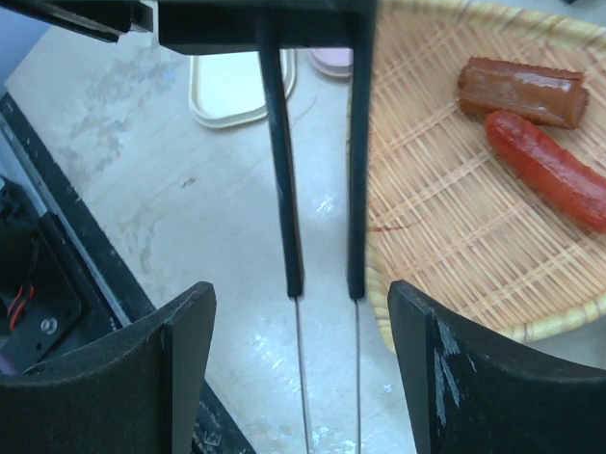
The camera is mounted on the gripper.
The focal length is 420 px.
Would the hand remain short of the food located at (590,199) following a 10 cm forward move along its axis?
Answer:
no
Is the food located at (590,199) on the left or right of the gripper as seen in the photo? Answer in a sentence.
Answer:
It's right for the food located at (590,199).
